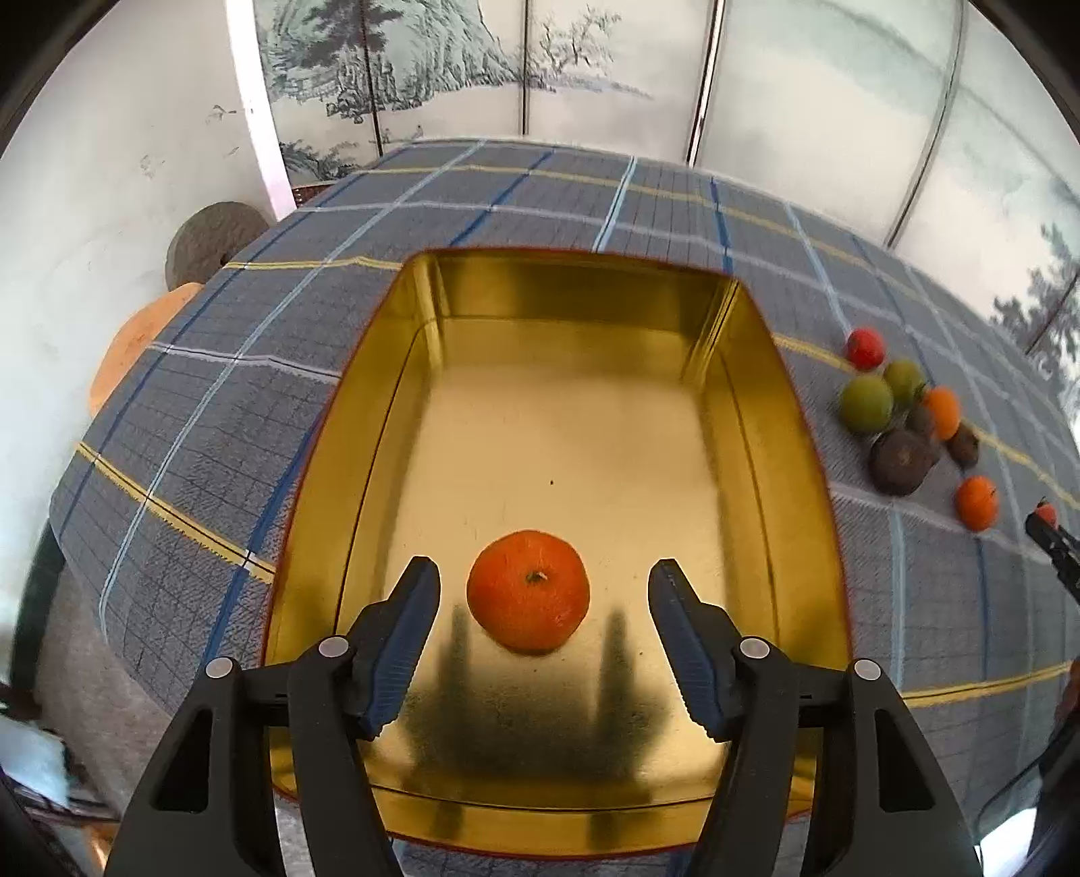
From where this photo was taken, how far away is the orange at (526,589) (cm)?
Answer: 11.9
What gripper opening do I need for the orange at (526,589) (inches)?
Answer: 1.5
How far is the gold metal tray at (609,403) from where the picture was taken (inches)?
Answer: 7.8
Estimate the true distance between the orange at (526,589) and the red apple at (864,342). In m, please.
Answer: 0.271
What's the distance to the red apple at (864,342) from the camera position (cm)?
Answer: 21.3
